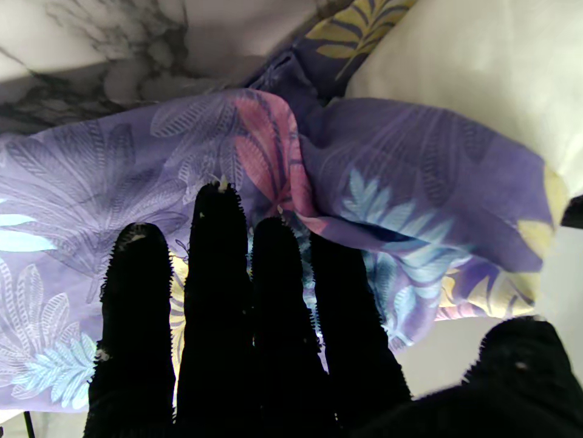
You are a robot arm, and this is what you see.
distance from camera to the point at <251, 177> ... 0.114 m
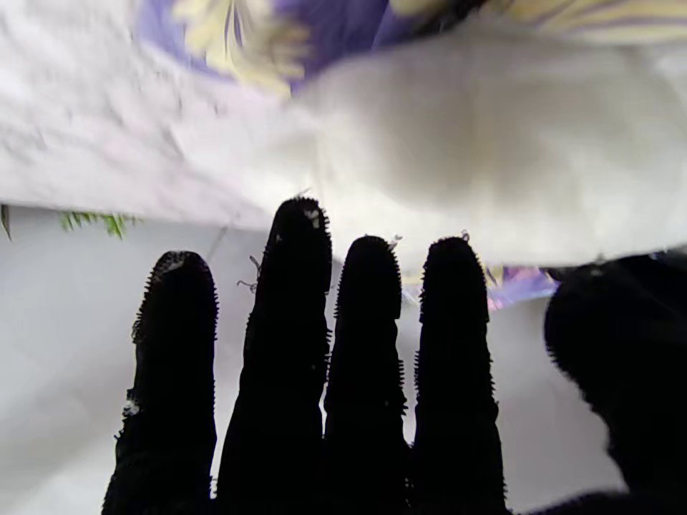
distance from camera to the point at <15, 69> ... 0.253 m
